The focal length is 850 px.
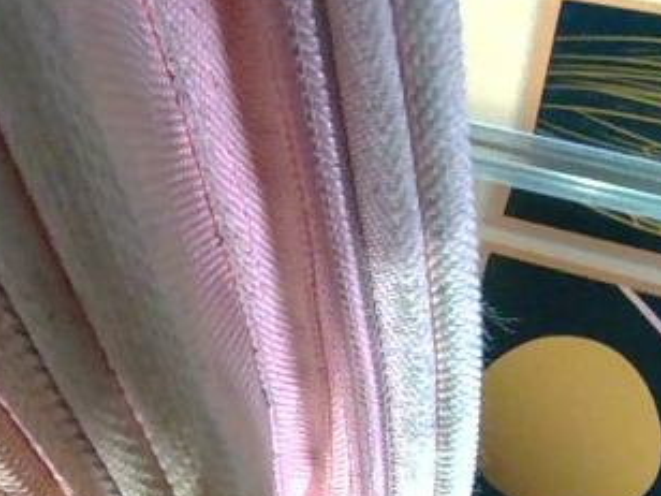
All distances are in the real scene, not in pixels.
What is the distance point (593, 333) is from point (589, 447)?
0.11m

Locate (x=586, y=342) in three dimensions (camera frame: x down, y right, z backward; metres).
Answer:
(0.095, 0.250, -0.876)

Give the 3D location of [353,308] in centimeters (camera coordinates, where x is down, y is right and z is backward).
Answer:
(0.7, 0.2, -10.1)

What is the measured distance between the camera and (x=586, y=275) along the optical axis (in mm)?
901

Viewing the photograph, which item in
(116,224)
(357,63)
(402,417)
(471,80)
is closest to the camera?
(116,224)

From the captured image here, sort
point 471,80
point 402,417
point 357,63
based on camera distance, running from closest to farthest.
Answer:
1. point 357,63
2. point 402,417
3. point 471,80

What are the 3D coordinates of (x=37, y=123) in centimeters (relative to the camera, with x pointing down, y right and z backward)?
(-0.9, -2.1, -6.1)

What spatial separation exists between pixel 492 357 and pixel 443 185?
806mm

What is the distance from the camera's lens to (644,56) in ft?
2.51

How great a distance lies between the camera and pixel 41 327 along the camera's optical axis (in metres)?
0.07

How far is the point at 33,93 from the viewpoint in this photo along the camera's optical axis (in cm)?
6.0

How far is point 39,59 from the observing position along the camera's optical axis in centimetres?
6.0

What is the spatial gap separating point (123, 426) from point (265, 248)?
0.03 m

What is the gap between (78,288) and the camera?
6.6 cm

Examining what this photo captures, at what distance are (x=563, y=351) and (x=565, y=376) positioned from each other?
26mm

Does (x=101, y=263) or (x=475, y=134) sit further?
(x=475, y=134)

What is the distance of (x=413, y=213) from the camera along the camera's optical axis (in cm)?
9.4

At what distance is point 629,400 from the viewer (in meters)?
0.85

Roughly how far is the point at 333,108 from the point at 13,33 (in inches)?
1.49

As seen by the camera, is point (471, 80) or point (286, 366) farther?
point (471, 80)

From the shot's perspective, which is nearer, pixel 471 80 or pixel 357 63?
pixel 357 63

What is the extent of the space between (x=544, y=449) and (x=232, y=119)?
805 mm

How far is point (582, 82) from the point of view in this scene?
81.8 cm
